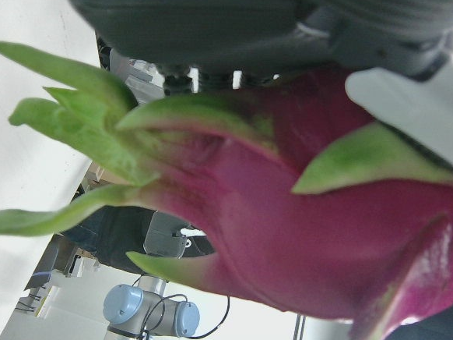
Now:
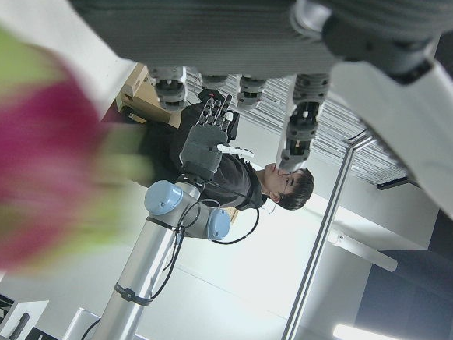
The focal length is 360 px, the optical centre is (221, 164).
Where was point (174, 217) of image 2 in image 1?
[136, 322]
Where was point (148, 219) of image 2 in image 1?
[109, 329]
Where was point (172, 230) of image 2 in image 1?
[135, 338]
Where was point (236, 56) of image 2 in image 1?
moved
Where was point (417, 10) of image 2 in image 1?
on the gripper
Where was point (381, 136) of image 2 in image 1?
on the gripper
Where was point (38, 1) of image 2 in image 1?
out of view
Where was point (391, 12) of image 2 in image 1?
on the gripper
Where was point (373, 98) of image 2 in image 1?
on the gripper
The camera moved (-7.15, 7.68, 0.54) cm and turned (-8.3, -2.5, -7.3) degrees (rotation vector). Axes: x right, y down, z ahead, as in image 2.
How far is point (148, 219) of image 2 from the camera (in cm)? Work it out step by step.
In image 1: (109, 329)
Lens distortion: small
Without the rotation = (109, 329) rotated by (8.3, 2.5, 7.3) degrees = (116, 255)
Disparity in y = 255 − 219 = 36 px
Pixels from centre = 255 − 164 = 91 px
Depth = (focal length × move down − pixels from centre × move ahead) ÷ disparity = (360 × 7.68 − 91 × 0.54) ÷ 36 = (2764.8 − 49.14) ÷ 36 = 2715.66 ÷ 36 = 75.4 cm
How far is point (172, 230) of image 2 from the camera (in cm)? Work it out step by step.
In image 1: (135, 338)
Lens distortion: small
Without the rotation = (135, 338) rotated by (8.3, 2.5, 7.3) degrees = (139, 266)
Disparity in y = 266 − 230 = 36 px
Pixels from centre = 266 − 164 = 102 px
Depth = (focal length × move down − pixels from centre × move ahead) ÷ disparity = (360 × 7.68 − 102 × 0.54) ÷ 36 = (2764.8 − 55.08) ÷ 36 = 2709.72 ÷ 36 = 75.3 cm
